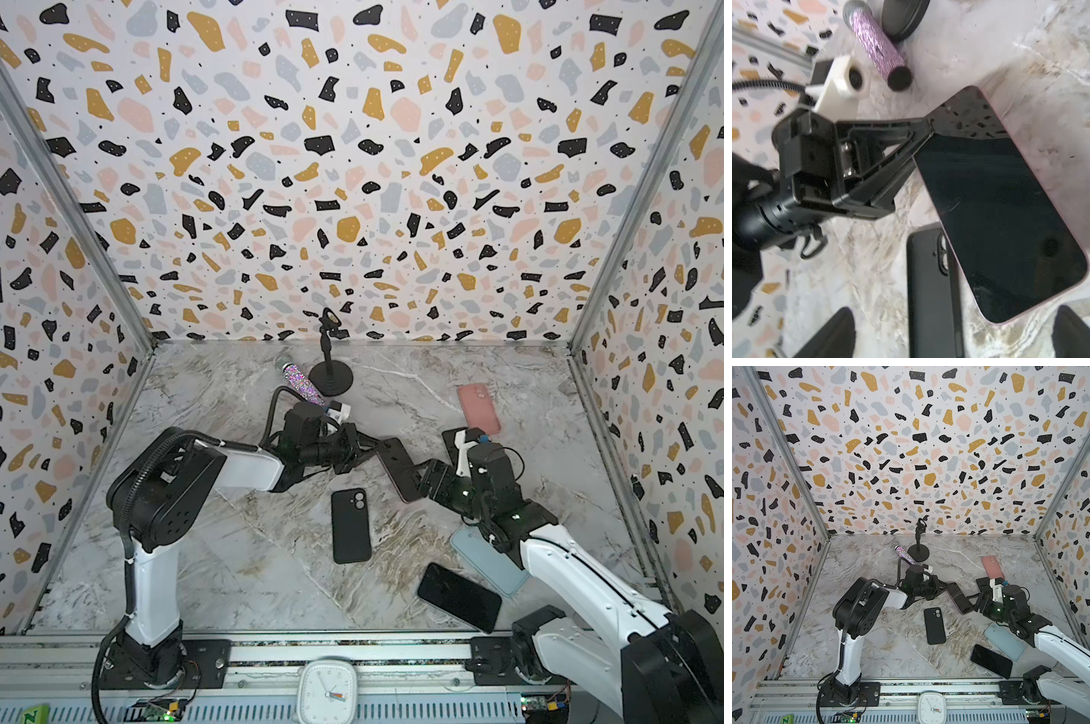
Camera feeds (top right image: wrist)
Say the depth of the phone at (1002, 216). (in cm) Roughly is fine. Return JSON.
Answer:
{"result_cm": 14}
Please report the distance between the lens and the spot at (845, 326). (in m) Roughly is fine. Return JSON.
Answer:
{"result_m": 0.09}
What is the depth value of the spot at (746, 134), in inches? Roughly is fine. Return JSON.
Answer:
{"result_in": 29}
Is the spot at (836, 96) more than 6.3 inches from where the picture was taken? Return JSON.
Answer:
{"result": true}
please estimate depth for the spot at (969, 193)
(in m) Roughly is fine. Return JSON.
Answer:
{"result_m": 0.16}
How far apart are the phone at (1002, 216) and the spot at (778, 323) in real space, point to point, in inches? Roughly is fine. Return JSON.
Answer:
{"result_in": 31}
